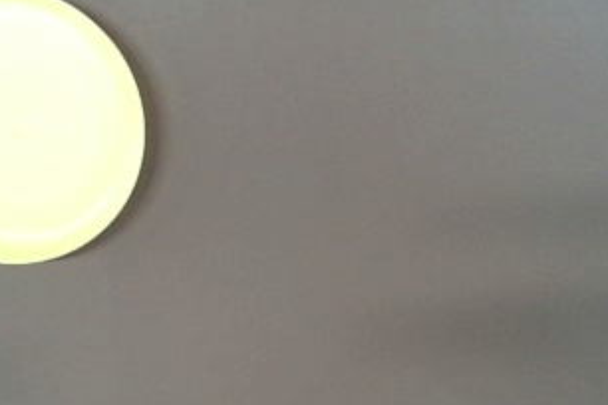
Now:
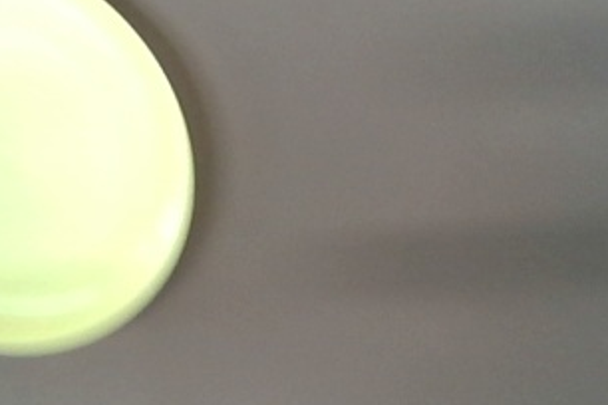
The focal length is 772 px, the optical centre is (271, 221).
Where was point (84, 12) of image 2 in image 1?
[78, 31]
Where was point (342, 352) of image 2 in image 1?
[247, 268]
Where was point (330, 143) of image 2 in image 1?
[237, 119]
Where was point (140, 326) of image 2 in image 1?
[106, 251]
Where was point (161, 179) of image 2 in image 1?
[125, 142]
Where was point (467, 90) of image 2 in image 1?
[323, 84]
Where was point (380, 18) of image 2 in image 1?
[266, 38]
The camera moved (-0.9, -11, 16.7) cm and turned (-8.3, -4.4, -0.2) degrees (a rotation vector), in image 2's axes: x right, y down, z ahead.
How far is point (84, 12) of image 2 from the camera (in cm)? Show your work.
In image 1: (78, 31)
Lens distortion: small
Without the rotation = (78, 31) rotated by (8.3, 4.4, 0.2) degrees = (133, -89)
Disparity in y = -89 - 12 = -101 px
Pixels from centre = -89 - 221 = -310 px
Depth = (focal length * move down - pixels from centre * move ahead) / disparity = (772 * (-11) - (-310) * 16.7) / (-101) = (-8492 - (-5177)) / (-101) = -3315 / (-101) = 32.8 cm
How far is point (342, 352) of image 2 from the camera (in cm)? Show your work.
In image 1: (247, 268)
Lens distortion: small
Without the rotation = (247, 268) rotated by (8.3, 4.4, 0.2) degrees = (306, 156)
Disparity in y = 156 - 352 = -196 px
Pixels from centre = 156 - 221 = -65 px
Depth = (focal length * move down - pixels from centre * move ahead) / disparity = (772 * (-11) - (-65) * 16.7) / (-196) = (-8492 - (-1085.5)) / (-196) = -7406.5 / (-196) = 37.8 cm
